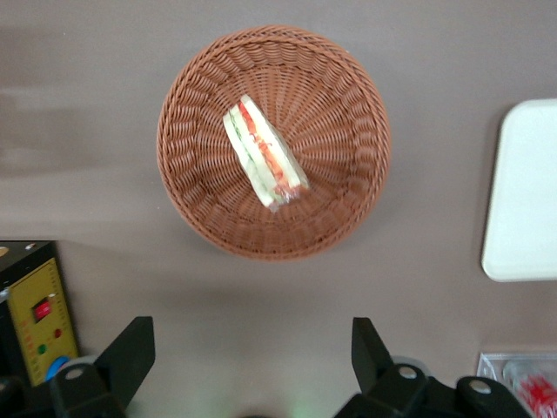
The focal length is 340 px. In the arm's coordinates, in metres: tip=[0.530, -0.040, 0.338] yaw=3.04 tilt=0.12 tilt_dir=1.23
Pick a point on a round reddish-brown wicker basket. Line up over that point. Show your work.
Round reddish-brown wicker basket: at (312, 91)
Spot straight below the gripper: (273, 208)
Offset right in the picture: about 0.046 m
Offset up in the picture: about 0.126 m
Picture right, in the arm's axes = (cos(yaw), sin(yaw)) = (cos(3.04), sin(3.04)) = (-0.995, 0.101)
Picture up, in the arm's axes = (-sin(yaw), cos(yaw)) = (-0.101, -0.995)
Move = offset right * picture right + offset up * picture up = 0.046 * (-0.995, 0.101) + 0.126 * (-0.101, -0.995) = (-0.058, -0.121) m
Goal = tip + move = (0.530, -0.040) + (-0.058, -0.121) = (0.472, -0.161) m
Length of the move = sqrt((-0.058)^2 + (-0.121)^2) = 0.134 m
Lined up already (within 0.02 m)? 0.134 >= 0.02, so no
